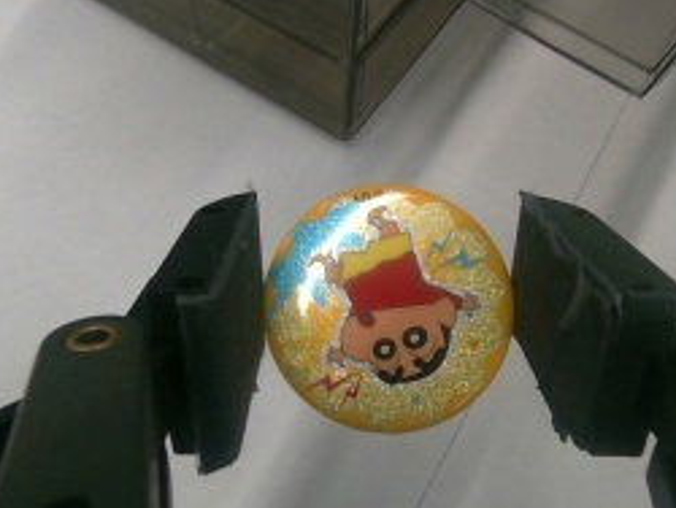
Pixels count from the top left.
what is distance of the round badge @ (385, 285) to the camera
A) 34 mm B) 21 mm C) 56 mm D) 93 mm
D)
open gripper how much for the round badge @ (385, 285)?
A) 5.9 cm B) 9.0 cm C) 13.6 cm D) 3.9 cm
D)
